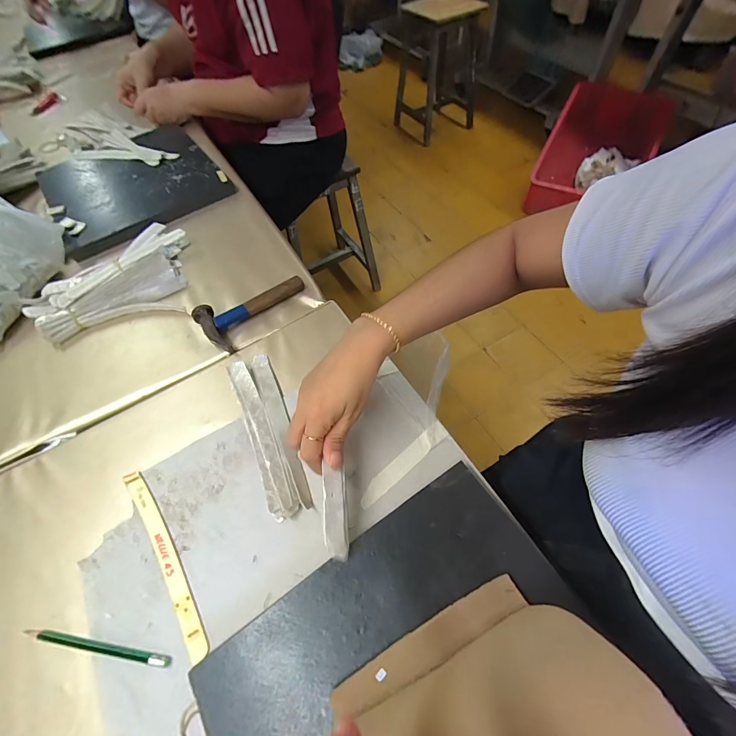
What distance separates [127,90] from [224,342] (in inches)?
31.51

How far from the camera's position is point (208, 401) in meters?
0.450

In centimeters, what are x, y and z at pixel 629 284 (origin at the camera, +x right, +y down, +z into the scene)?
(17.5, -5.5, 24.2)

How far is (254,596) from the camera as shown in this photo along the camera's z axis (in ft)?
1.113

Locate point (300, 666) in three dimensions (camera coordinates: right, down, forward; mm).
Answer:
(-56, 249, 295)

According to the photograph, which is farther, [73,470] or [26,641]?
[73,470]

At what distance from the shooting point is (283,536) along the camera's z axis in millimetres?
366

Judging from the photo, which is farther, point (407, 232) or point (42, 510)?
point (407, 232)

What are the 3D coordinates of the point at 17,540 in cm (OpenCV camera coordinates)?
(-37.8, 18.6, 38.0)

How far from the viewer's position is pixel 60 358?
499 mm

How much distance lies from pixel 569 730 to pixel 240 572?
0.943 feet

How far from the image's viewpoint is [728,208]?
174mm

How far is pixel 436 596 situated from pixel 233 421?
0.288 metres

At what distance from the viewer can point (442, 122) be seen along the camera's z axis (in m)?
2.080

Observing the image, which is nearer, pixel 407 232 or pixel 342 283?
pixel 342 283

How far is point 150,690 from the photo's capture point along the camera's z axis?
306mm

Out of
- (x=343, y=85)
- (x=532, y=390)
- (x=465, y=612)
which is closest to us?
(x=465, y=612)

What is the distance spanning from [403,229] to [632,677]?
1719 mm

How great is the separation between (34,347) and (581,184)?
1925mm

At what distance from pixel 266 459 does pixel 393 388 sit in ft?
0.554

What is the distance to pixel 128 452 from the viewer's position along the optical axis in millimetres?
419

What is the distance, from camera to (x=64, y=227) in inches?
23.76

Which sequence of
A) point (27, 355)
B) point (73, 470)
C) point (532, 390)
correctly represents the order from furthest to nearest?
1. point (532, 390)
2. point (27, 355)
3. point (73, 470)
